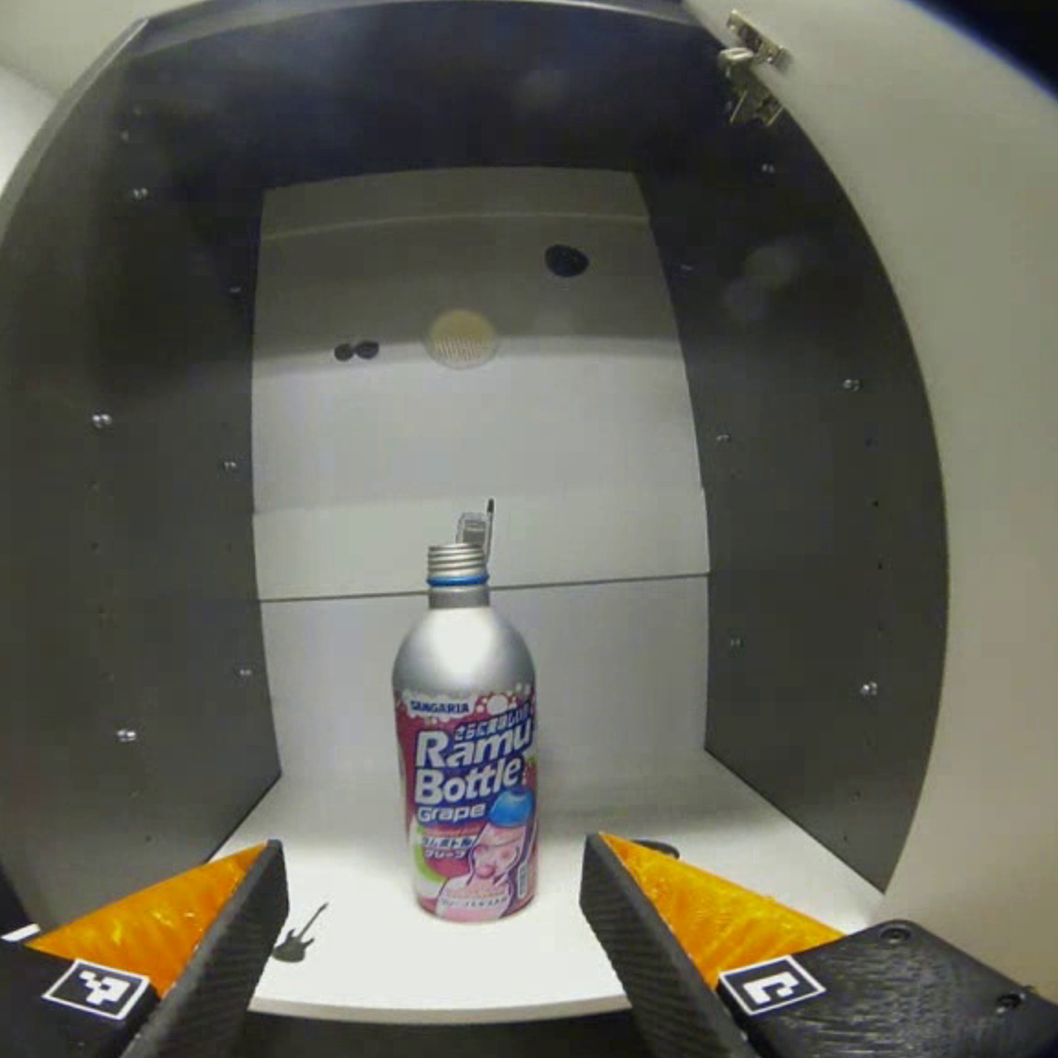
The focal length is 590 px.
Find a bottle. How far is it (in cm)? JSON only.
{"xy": [465, 748], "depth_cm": 21.6}
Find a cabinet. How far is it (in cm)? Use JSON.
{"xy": [101, 474], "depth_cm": 21.9}
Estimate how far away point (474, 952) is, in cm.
20.4
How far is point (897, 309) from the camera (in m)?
0.15
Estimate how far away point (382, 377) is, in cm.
39.7
